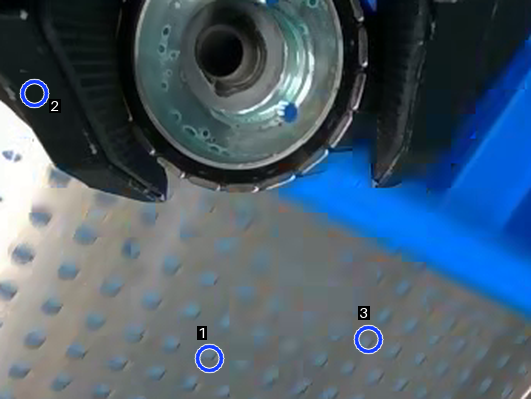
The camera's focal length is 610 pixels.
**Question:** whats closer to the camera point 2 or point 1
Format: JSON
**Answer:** {"answer": "point 2"}

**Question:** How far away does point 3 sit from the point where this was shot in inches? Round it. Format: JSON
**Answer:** {"answer_in": 10}

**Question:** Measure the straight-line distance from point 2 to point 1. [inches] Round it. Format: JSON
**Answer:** {"answer_in": 7}

